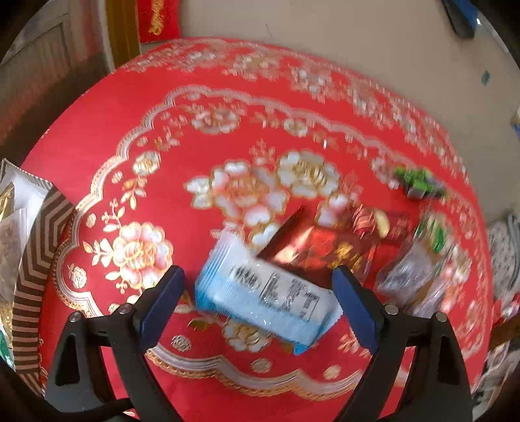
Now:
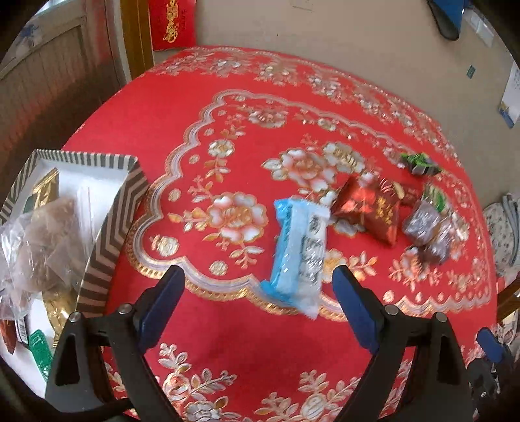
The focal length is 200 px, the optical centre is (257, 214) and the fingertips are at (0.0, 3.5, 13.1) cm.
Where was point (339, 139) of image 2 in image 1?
[308, 147]
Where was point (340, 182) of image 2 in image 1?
[291, 212]
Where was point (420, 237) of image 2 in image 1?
[399, 296]
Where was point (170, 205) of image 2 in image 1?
[86, 233]
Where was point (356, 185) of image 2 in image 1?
[306, 223]
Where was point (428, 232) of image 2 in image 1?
[411, 293]
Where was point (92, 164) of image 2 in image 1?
[33, 181]
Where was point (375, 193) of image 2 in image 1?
[336, 236]
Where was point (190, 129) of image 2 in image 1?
[125, 139]
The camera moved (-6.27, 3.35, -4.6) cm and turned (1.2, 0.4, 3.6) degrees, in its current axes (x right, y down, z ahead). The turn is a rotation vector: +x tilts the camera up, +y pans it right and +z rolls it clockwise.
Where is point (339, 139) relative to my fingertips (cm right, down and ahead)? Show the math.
Same point in image 1: (308, 147)
Lens distortion: too large to triangulate
Depth by eye ≈ 23.5 cm
Right of the camera ≈ 10.7 cm
Down from the camera ≈ -9.9 cm
From the fingertips = (right, down, depth) - fingertips = (10.7, -9.9, 23.5) - (0.0, 3.5, 13.1) = (10.7, -13.4, 10.4) cm
Between the fingers? no
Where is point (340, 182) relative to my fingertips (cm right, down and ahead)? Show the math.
Same point in image 1: (291, 212)
Lens distortion: too large to triangulate
Depth by eye ≈ 19.7 cm
Right of the camera ≈ 8.8 cm
Down from the camera ≈ -3.3 cm
From the fingertips = (right, down, depth) - fingertips = (8.8, -3.3, 19.7) - (0.0, 3.5, 13.1) = (8.8, -6.8, 6.6) cm
Between the fingers? no
